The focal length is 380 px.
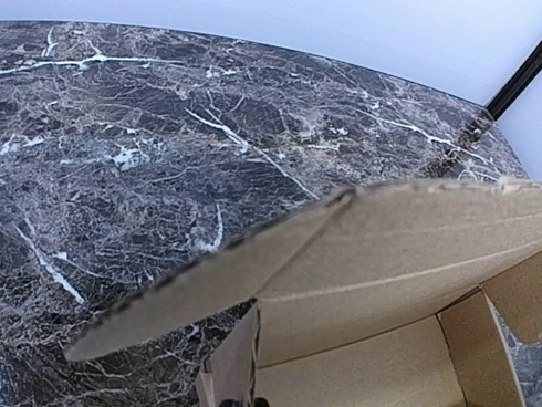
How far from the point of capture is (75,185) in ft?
0.960

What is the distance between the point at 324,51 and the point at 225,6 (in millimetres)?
175

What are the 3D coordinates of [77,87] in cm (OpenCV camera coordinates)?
(-20.4, -12.6, 35.7)

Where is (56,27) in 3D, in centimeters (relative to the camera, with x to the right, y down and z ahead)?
(-27.5, -23.5, 40.5)

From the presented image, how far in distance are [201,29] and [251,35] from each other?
0.075 metres

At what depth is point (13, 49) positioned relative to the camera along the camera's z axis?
0.359 m

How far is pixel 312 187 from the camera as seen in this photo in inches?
15.22

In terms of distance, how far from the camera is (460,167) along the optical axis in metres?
0.528

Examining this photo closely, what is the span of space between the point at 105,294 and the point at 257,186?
0.174 metres

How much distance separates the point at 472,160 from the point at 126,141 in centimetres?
51.2

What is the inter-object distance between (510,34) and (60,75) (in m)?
0.778

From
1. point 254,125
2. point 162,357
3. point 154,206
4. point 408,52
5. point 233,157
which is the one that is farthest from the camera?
point 408,52

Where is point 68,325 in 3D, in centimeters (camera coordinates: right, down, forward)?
(-14.1, 8.5, 22.9)

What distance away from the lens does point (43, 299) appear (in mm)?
232

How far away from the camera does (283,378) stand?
21.3 cm

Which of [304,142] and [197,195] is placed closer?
[197,195]

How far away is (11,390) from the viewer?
0.614ft

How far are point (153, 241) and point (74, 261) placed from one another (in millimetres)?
65

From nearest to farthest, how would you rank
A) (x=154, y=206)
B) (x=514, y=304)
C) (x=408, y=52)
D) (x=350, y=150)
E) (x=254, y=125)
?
(x=514, y=304), (x=154, y=206), (x=254, y=125), (x=350, y=150), (x=408, y=52)

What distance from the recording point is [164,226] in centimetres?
30.2

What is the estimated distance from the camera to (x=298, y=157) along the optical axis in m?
0.405

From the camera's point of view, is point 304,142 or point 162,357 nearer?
point 162,357
